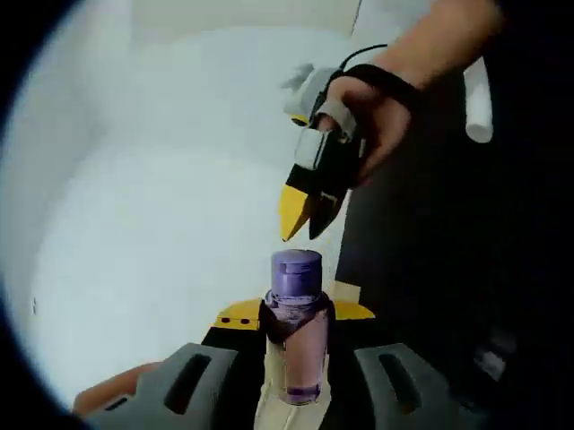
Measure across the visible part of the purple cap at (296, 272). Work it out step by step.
Physical span ≈ 2.5 cm
Edges: (272, 272), (321, 272)
Span in the image = 321 - 272 = 49 px
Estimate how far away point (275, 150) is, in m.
0.641
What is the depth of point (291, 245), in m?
0.579
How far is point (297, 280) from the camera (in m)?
0.088
